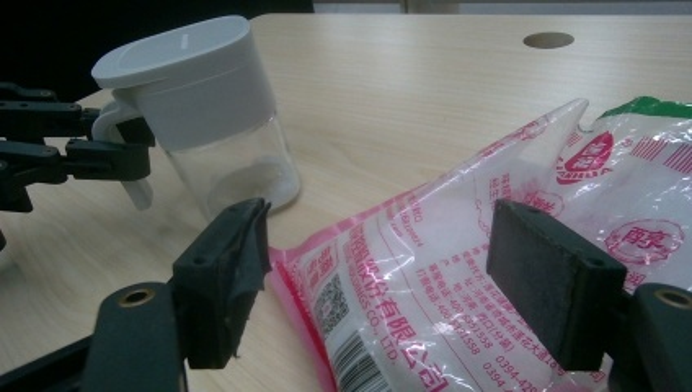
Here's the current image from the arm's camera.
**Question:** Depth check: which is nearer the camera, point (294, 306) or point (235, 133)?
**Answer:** Point (294, 306).

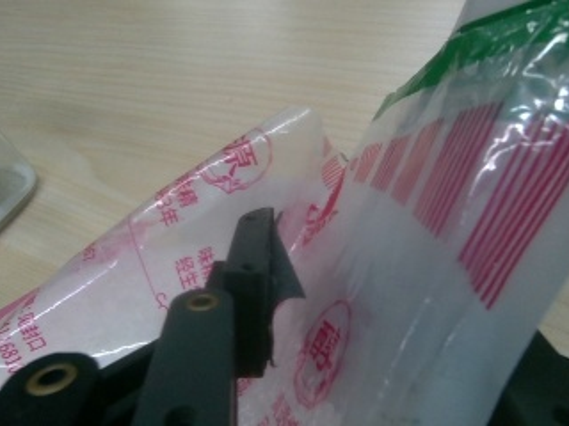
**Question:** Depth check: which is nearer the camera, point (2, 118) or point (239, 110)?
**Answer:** Point (239, 110).

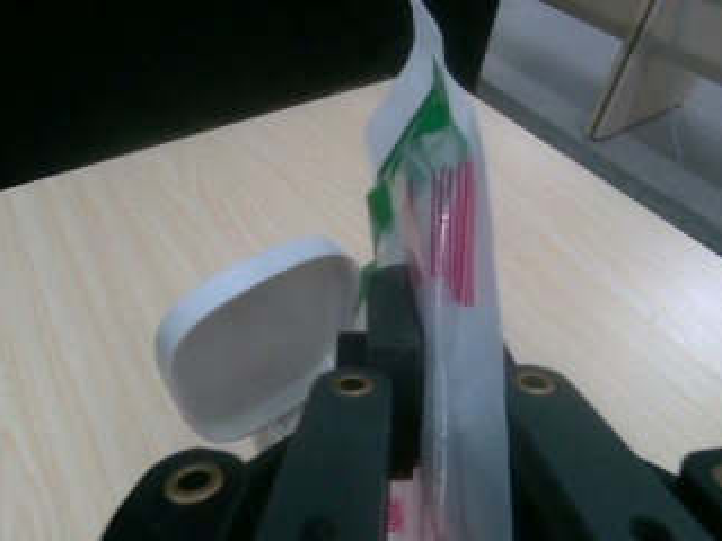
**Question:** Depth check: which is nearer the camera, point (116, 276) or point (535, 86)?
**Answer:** Point (116, 276).

